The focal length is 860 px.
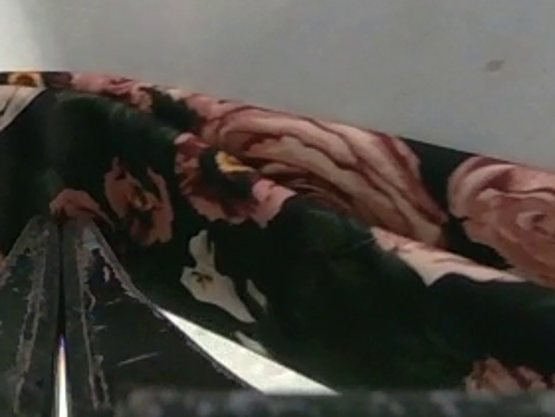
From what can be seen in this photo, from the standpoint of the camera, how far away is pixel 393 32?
110 mm

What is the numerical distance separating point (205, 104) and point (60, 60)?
0.109 feet

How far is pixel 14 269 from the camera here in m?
0.11

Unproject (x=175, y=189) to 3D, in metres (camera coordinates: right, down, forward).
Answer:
(-0.015, -0.003, 0.124)

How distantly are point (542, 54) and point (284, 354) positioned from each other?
50 mm

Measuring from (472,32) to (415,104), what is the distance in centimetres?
1.2

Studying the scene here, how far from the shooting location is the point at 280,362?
12.1cm

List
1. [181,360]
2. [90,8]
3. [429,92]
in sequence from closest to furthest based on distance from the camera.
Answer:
[181,360], [429,92], [90,8]

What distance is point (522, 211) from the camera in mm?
107

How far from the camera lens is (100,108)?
129mm

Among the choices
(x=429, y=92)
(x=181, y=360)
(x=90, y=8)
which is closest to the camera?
(x=181, y=360)

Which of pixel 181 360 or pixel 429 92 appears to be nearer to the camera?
pixel 181 360

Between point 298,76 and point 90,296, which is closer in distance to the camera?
point 90,296

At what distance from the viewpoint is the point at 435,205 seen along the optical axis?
11.2 centimetres

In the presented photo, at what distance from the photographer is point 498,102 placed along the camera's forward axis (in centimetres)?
10.7

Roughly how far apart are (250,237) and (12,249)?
0.04 metres

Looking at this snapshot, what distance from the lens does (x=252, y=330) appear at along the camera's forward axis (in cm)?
12.2

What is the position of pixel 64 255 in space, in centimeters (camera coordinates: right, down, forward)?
(-3.0, 0.7, 11.7)

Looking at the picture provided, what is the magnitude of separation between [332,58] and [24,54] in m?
0.06

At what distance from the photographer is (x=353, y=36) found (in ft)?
0.37

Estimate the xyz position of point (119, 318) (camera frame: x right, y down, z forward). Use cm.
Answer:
(-1.8, 1.2, 9.6)

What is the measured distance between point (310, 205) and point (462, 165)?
0.02 meters
